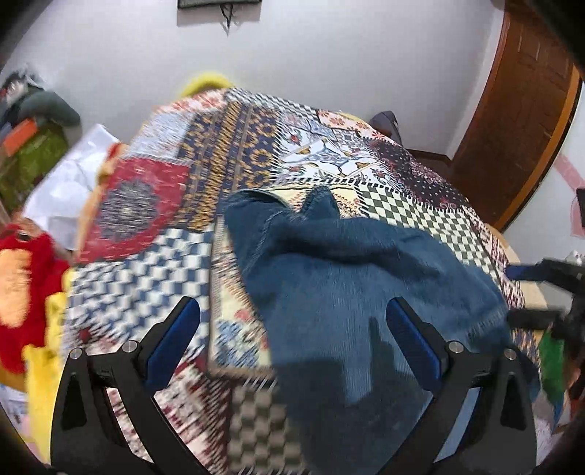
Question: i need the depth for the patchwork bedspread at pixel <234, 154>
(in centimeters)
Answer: 37.7 centimeters

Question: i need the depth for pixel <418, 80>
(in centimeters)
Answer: 116.6 centimeters

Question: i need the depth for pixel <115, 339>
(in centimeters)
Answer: 17.0 centimeters

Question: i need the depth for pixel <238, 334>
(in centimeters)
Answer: 21.0 centimeters

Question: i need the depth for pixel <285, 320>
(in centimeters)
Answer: 15.2 centimeters

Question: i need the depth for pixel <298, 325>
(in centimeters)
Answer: 14.6 centimeters

